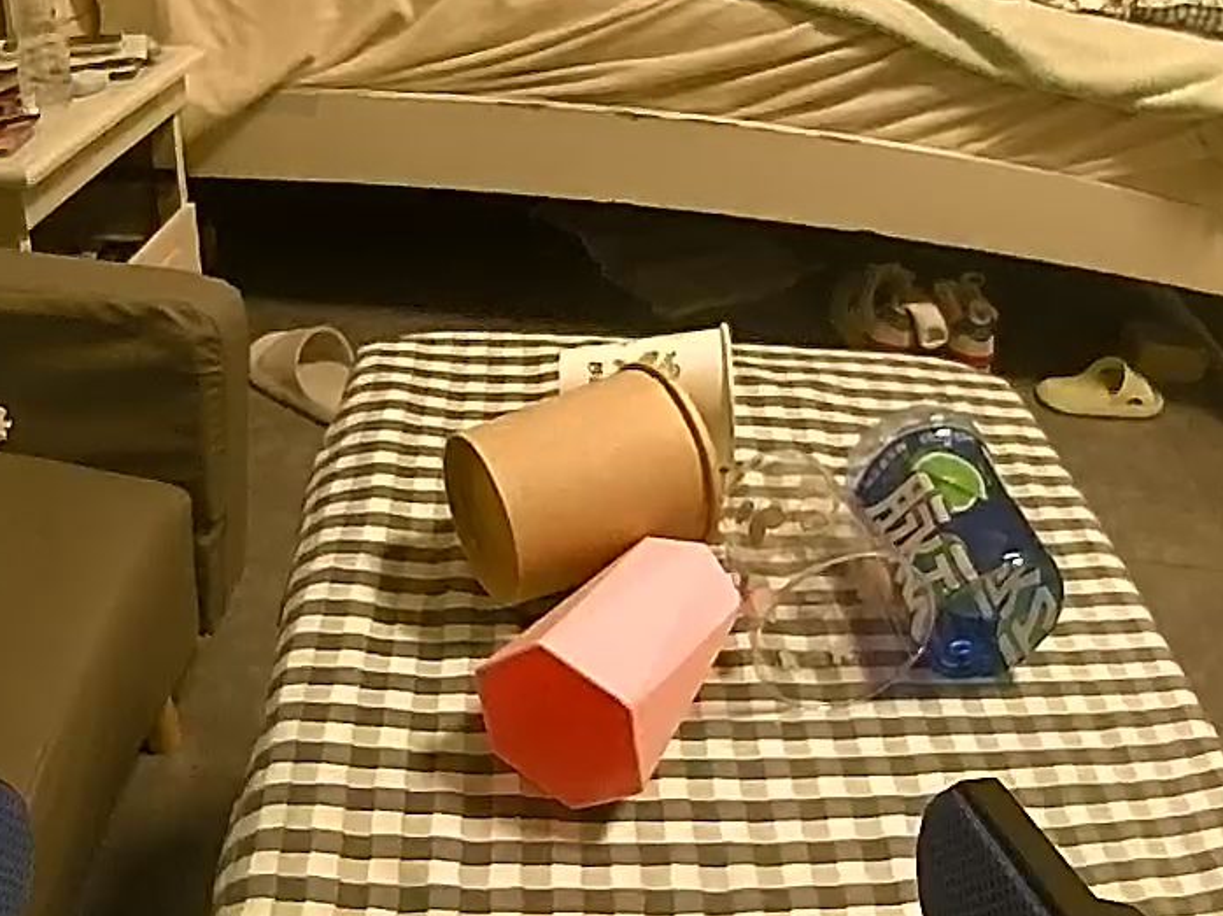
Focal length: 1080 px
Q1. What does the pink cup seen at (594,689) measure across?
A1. 58 millimetres

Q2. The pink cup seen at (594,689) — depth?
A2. 334 millimetres

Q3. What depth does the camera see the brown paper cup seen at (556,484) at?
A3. 408 millimetres

